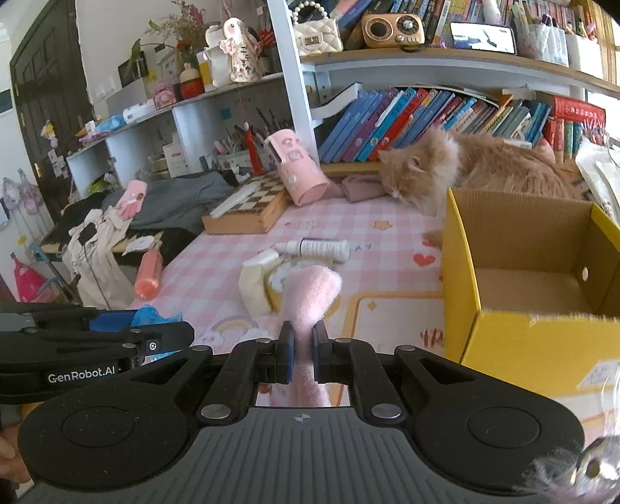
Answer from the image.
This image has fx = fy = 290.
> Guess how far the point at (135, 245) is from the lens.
58.3 centimetres from the camera.
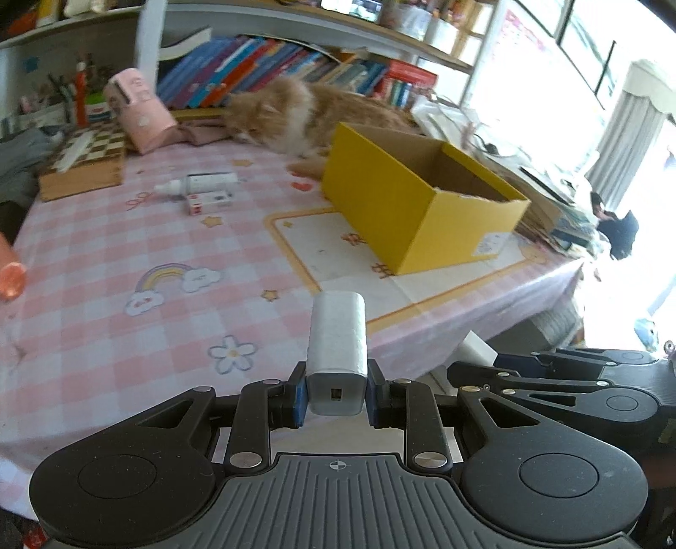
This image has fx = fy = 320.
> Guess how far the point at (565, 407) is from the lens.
10.4 centimetres from the camera.
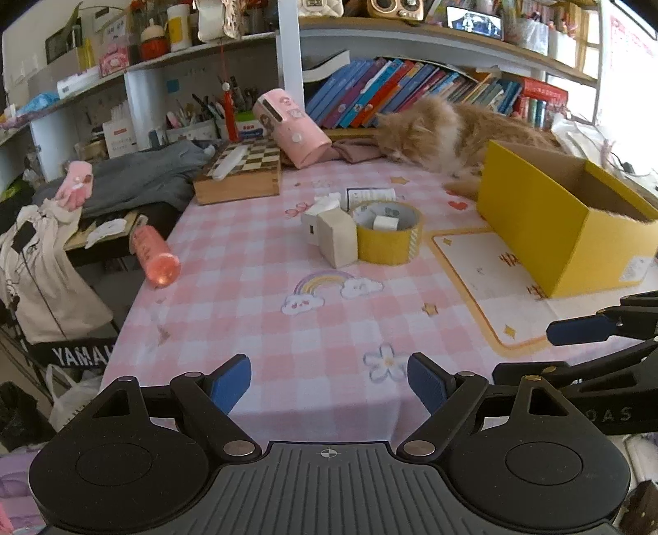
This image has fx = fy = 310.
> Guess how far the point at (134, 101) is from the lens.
56.3 centimetres from the camera.
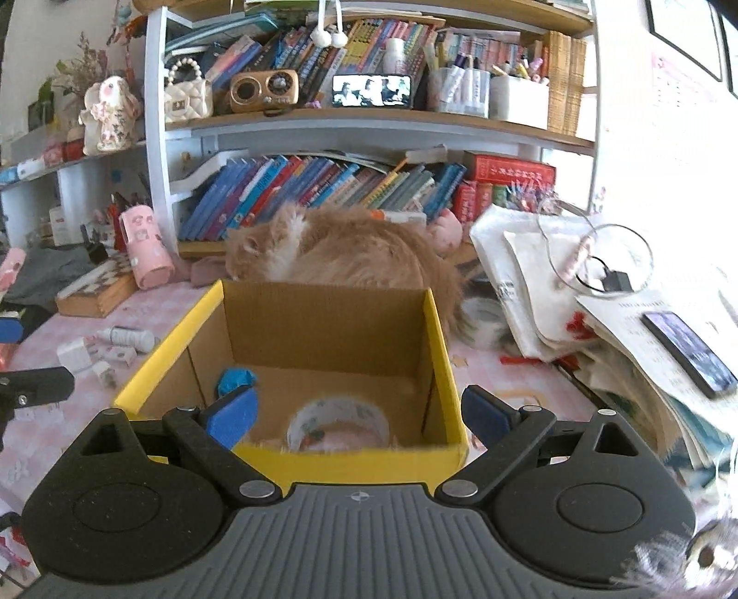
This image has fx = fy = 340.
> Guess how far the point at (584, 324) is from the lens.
42.0 centimetres from the camera.
